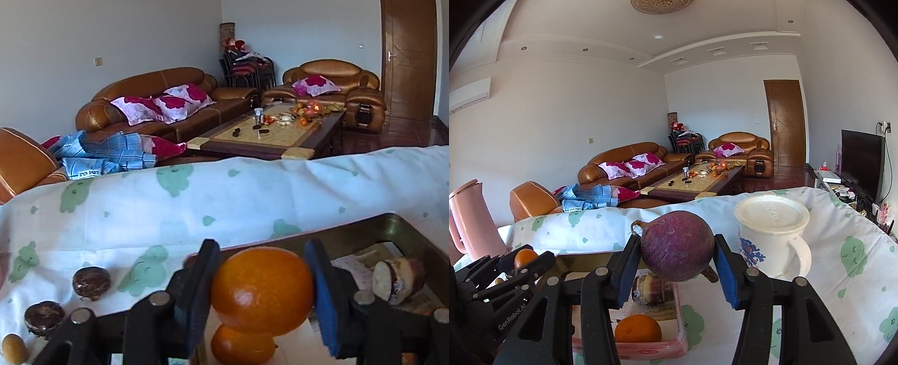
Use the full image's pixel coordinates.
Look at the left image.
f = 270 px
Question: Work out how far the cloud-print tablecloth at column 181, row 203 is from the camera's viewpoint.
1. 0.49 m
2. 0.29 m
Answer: 2.

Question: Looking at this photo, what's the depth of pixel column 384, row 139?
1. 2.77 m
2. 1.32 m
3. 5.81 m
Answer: 1.

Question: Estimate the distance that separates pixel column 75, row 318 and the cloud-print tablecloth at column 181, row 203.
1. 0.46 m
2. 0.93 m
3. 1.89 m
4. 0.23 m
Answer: 4.

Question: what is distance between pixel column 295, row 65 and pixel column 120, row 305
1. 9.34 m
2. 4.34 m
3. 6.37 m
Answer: 2.

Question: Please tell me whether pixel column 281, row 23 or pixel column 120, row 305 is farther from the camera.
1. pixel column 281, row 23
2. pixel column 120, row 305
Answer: 1.

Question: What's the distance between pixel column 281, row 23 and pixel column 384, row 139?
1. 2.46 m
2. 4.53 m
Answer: 1.

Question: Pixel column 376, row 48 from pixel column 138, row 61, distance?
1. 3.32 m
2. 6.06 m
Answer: 1.

